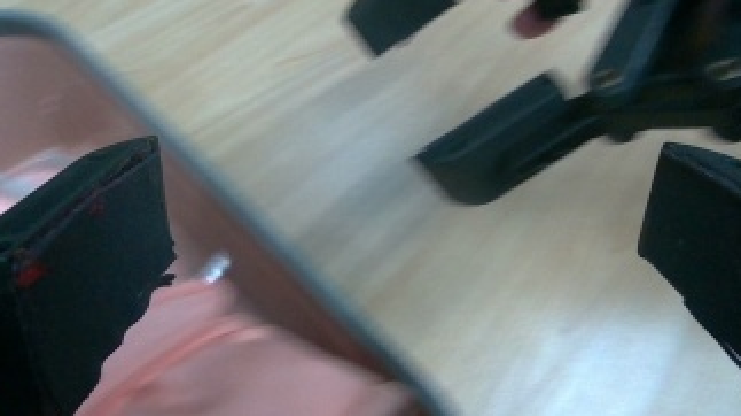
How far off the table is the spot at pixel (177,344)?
Relative to the table, the height of the spot at pixel (177,344) is 1.8 cm.

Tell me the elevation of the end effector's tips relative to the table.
The fingertips are 14.9 cm off the table.

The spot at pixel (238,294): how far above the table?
Relative to the table, the height of the spot at pixel (238,294) is 1.6 cm.

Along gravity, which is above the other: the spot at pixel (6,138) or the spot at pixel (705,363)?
Of the spot at pixel (6,138) and the spot at pixel (705,363), the spot at pixel (6,138) is higher.

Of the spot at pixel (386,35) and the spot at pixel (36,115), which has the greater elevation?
The one that's higher is the spot at pixel (386,35).

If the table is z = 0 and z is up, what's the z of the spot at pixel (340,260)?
Measured up from the table, the spot at pixel (340,260) is at 0.0 cm.

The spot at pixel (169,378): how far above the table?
Relative to the table, the height of the spot at pixel (169,378) is 1.7 cm.

